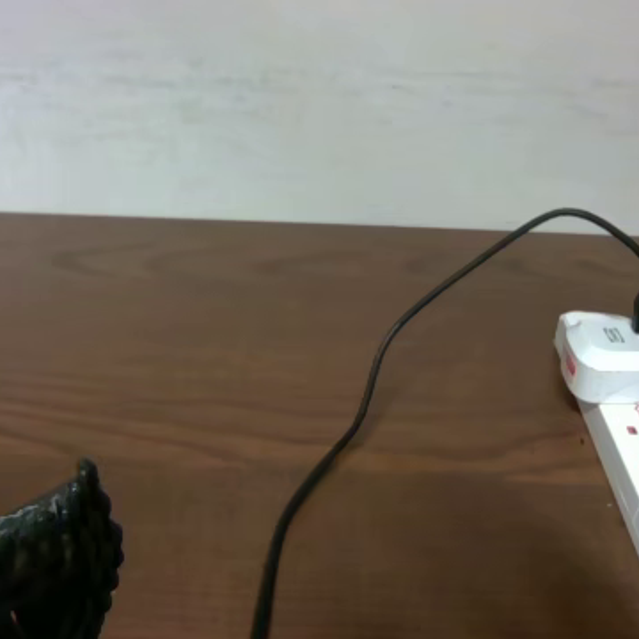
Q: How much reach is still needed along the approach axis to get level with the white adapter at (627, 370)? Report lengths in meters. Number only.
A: 0.213
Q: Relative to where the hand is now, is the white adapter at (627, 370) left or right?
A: right
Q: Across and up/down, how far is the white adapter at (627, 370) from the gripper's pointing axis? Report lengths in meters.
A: 0.135 right / 0.092 down
